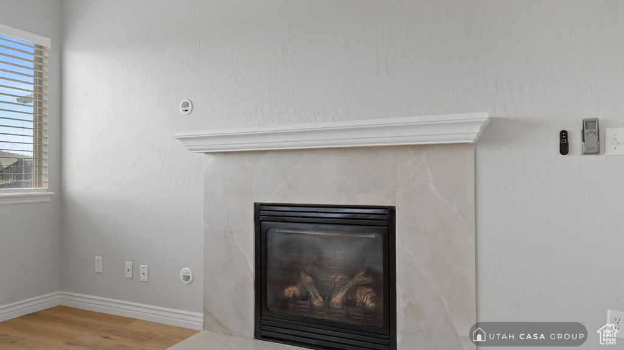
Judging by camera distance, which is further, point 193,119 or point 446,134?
point 193,119

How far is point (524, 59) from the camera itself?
1757 millimetres

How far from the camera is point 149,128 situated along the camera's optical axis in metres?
2.59

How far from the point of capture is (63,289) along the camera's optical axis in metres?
2.88

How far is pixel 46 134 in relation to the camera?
284 centimetres

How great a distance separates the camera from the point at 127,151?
105 inches

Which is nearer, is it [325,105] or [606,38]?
[606,38]

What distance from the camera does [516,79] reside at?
177 centimetres

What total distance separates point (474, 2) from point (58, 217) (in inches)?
120

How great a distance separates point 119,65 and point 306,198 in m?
1.68

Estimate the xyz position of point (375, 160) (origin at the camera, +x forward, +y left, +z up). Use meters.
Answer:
(1.96, -0.32, 0.07)

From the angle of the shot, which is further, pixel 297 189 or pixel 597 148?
pixel 297 189

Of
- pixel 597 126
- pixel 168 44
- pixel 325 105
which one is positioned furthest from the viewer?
pixel 168 44

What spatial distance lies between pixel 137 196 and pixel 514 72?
7.66ft

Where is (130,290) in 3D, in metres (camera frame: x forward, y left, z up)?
(2.63, 1.22, -0.78)

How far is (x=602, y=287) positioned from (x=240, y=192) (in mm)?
1781

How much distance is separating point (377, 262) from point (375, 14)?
1.27 metres

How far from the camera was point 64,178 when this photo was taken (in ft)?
9.53

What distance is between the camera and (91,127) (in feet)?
9.21

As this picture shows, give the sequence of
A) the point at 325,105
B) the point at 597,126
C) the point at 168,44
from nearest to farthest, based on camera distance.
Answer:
1. the point at 597,126
2. the point at 325,105
3. the point at 168,44

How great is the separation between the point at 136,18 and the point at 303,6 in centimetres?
124

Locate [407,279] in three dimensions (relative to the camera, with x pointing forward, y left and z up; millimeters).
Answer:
(1895, -460, -503)

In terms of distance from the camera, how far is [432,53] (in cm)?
190
